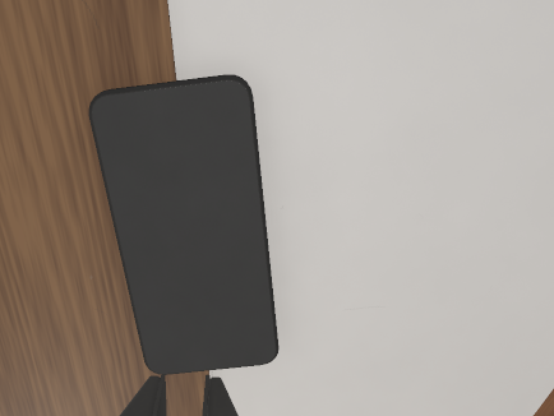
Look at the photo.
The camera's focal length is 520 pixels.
Q1. How far into the scene is the phone at x=189, y=220, counting from the camera?
A1. 252 mm or so.

Q2. How far into the scene is the spot at pixel x=324, y=63, counting from the camera?
A2. 245 mm or so.

Q3. How far into the scene is the spot at pixel x=299, y=175, counting from the camera?
A3. 261 mm or so.

